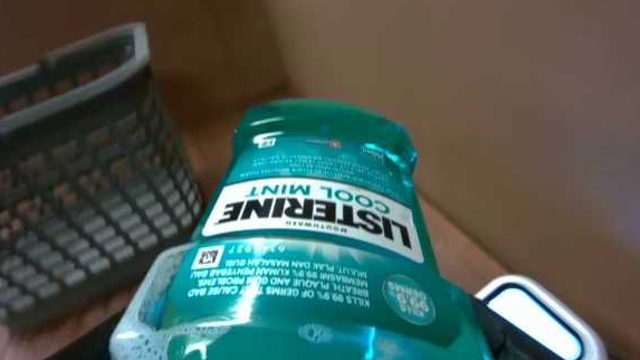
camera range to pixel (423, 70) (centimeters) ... 39.9
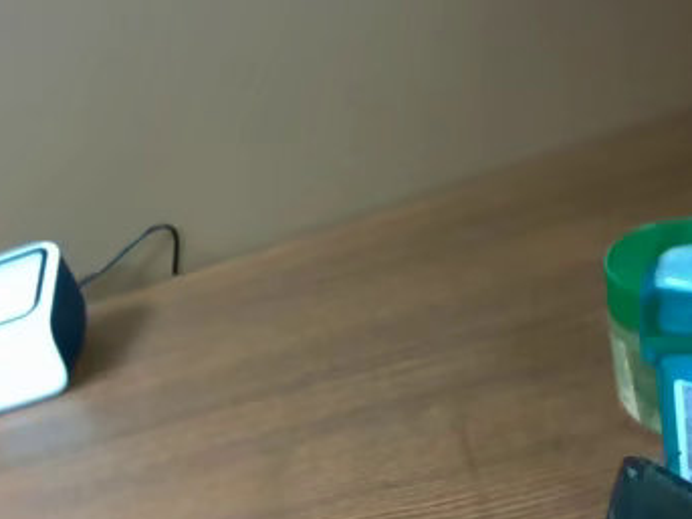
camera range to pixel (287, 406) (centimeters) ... 41.4
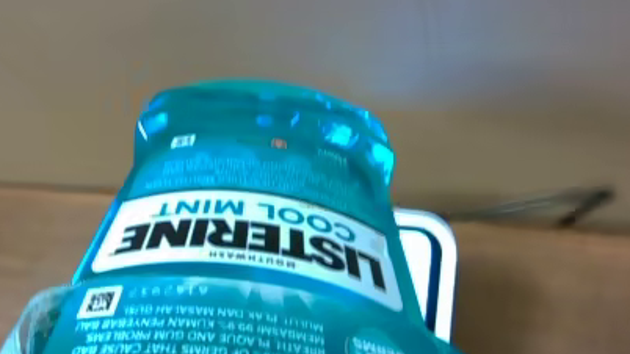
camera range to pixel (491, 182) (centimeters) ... 37.5
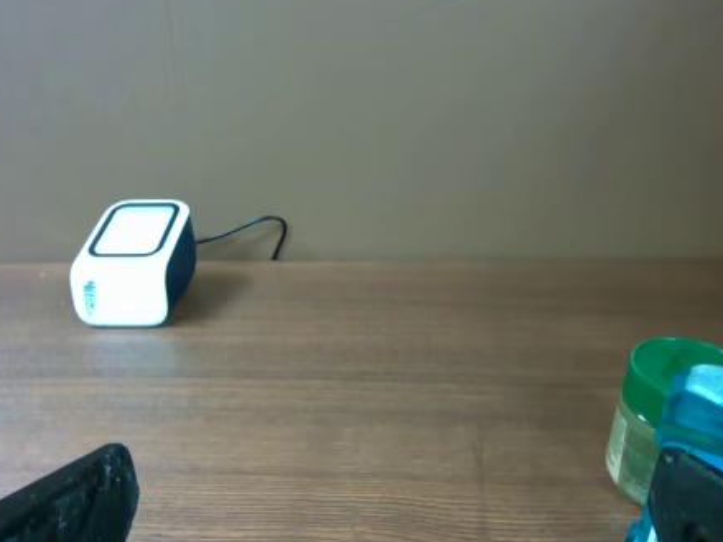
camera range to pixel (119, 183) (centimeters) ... 62.8
